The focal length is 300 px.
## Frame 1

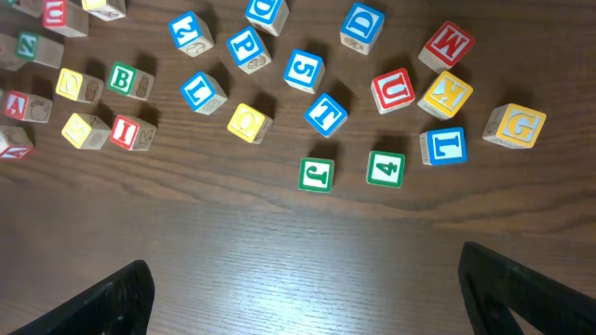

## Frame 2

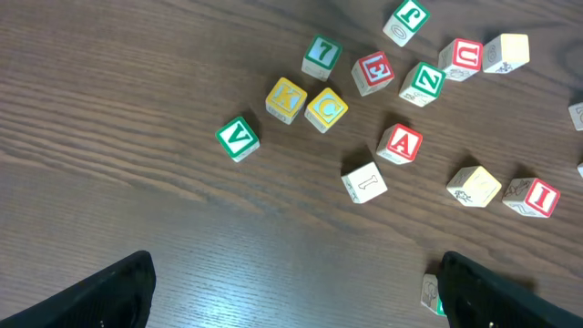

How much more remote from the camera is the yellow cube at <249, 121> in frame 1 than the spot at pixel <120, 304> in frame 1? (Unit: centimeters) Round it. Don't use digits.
Twenty-one centimetres
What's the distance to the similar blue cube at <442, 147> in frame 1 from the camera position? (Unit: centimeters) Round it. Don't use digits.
Twenty-six centimetres
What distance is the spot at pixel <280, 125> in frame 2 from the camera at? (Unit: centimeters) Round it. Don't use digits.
Thirty-one centimetres
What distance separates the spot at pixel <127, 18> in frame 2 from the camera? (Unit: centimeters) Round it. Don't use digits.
Thirty-one centimetres
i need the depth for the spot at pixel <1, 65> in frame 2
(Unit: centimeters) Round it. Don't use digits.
Thirty centimetres
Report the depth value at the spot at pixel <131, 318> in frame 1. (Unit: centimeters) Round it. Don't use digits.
Eight centimetres
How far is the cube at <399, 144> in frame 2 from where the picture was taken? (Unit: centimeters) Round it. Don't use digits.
Twenty-eight centimetres
